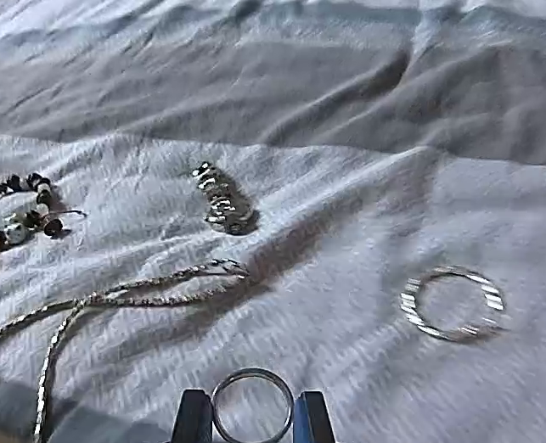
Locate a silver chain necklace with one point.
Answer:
[44, 358]

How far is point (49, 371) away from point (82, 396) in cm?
2.3

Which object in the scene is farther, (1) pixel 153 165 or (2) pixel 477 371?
(1) pixel 153 165

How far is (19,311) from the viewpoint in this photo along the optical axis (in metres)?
0.226

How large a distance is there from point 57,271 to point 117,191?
0.212ft

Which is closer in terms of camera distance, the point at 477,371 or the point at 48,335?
the point at 477,371

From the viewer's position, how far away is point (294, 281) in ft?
0.731

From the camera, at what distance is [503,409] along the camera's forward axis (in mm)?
162

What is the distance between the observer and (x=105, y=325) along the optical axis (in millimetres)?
214

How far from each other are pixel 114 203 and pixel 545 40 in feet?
1.178

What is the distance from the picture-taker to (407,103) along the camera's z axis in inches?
12.52

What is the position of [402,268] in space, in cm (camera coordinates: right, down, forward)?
(5.5, 2.0, 21.9)

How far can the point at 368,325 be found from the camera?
200 mm

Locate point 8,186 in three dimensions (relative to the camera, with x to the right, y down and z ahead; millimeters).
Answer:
(-173, -26, 313)

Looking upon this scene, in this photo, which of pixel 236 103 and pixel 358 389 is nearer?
pixel 358 389

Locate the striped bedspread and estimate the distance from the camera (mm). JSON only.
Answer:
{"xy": [326, 52], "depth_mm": 395}

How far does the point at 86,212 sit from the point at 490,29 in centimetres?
35.5

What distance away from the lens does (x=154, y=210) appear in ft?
0.892

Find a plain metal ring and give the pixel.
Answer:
(254, 408)

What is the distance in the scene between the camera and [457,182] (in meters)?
0.255
